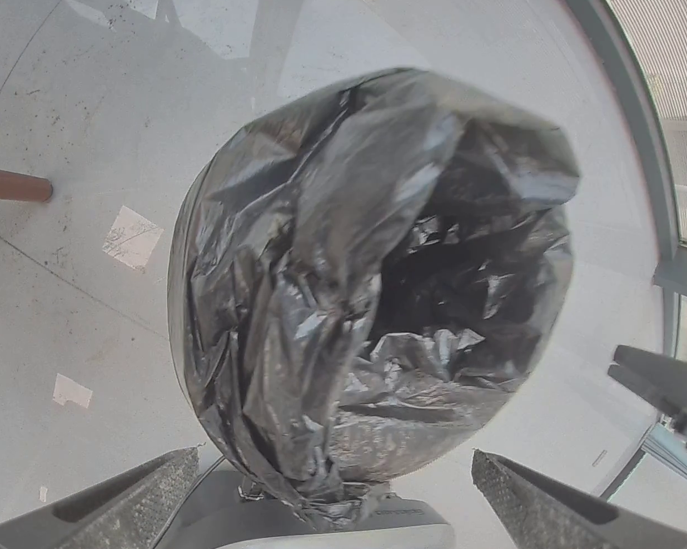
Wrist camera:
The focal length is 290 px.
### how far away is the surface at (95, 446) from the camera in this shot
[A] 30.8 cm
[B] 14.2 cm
[A] 30.8 cm

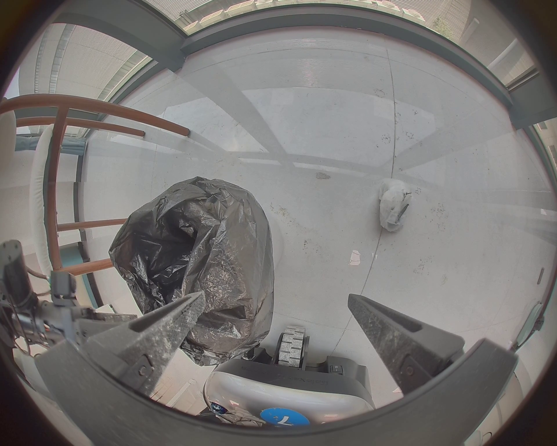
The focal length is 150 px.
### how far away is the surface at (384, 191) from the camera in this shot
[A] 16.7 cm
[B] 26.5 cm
[B] 26.5 cm

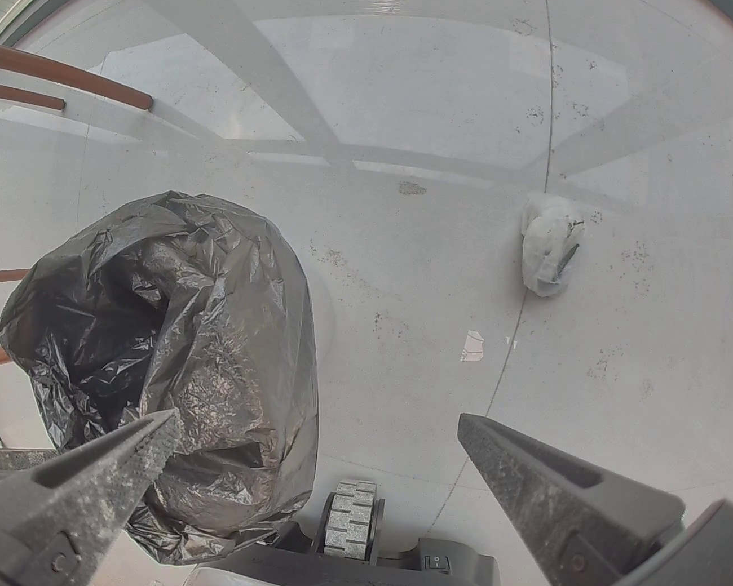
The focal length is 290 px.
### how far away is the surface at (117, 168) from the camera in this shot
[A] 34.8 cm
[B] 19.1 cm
[A] 34.8 cm

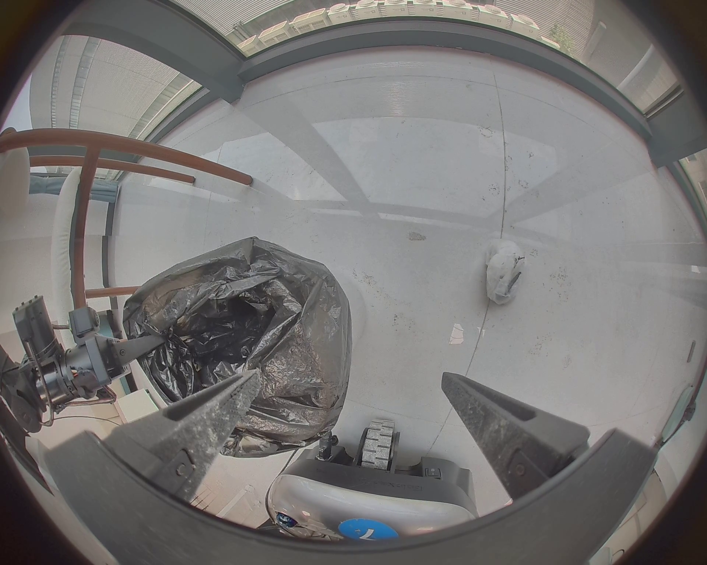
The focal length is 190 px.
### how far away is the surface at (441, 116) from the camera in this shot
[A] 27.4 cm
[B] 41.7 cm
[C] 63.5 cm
[A] 27.4 cm

